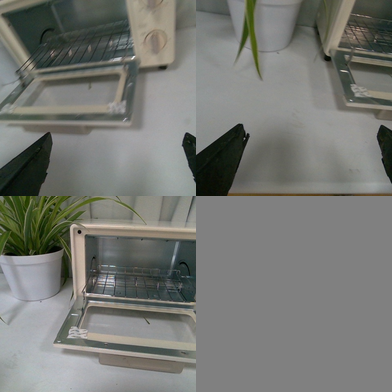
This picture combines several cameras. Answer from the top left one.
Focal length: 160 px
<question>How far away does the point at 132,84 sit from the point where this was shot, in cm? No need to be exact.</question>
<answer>27cm or so.</answer>
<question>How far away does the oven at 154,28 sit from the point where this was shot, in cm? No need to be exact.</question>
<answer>27cm or so.</answer>
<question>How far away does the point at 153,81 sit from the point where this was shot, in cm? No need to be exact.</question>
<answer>33cm or so.</answer>
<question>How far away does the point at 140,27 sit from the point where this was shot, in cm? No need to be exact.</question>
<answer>27cm or so.</answer>
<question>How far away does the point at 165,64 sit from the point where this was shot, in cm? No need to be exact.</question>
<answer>33cm or so.</answer>
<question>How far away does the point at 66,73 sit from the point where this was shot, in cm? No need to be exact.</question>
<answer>38cm or so.</answer>
